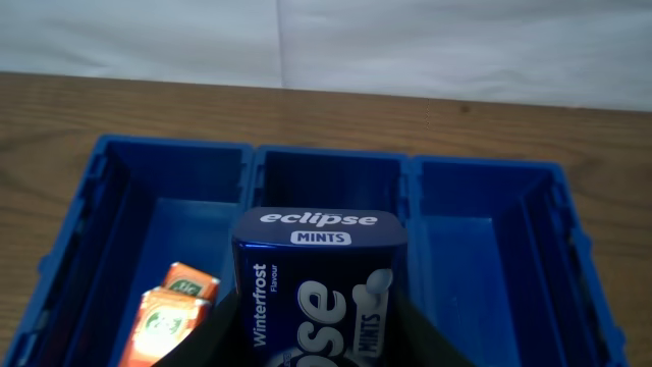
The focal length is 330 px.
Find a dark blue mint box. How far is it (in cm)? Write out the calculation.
Pixel: (320, 258)
Edges: (237, 286), (394, 286)
Apparent size = 394 − 237 = 157 px
True size ≈ 3.4 cm
Distance from the camera = focal length × true size / apparent size = 330 × 3.4 / 157 = 7.1 cm
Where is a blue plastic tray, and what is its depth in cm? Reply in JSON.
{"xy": [503, 286], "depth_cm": 25.3}
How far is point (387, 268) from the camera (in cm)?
7.0
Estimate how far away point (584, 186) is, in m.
0.310
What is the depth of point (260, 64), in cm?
30.0
